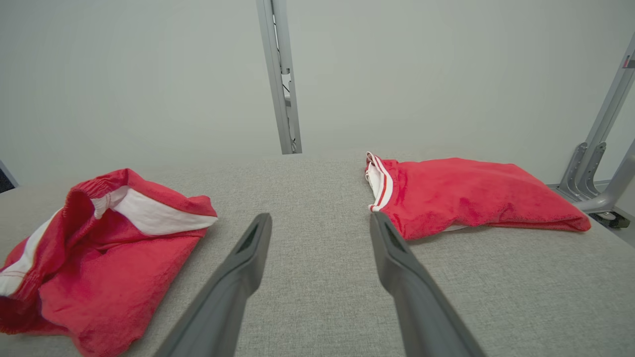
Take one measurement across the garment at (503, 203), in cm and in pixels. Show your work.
Physical span ≈ 22.0 cm
Opposite edges: (374, 195), (576, 208)
Span in pixels = √((576 − 374)² + (208 − 195)²) = 202 px
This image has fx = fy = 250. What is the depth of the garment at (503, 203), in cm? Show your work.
Depth = focal length × physical span / span in pixels = 250 × 22.0 / 202 = 27.2 cm
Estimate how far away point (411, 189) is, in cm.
30.1
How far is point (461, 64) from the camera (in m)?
0.690
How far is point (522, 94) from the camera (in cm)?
73.0
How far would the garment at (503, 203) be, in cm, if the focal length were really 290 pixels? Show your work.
Depth = focal length × physical span / span in pixels = 290 × 22.0 / 202 = 31.6 cm
